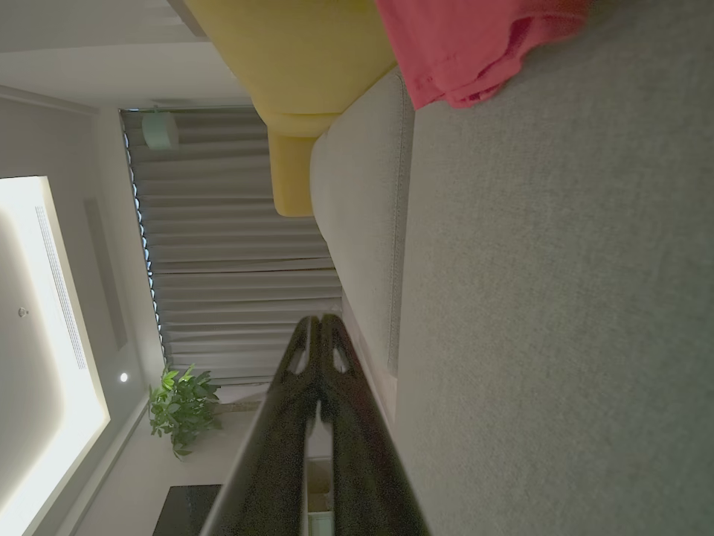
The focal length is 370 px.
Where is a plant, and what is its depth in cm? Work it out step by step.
Location: (182, 403)
Opposite edges: (152, 433), (212, 384)
Size in pixels = sqrt((212 - 152)^2 + (433 - 384)^2) = 77 px
Actual size: about 69.8 cm
Depth = focal length * actual size / size in pixels = 370 * 69.8 / 77 = 335.4 cm
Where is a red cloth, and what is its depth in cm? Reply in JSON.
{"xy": [462, 39], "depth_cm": 17.2}
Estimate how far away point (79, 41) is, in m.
1.517
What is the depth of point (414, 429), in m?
0.350
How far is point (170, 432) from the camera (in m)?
3.406
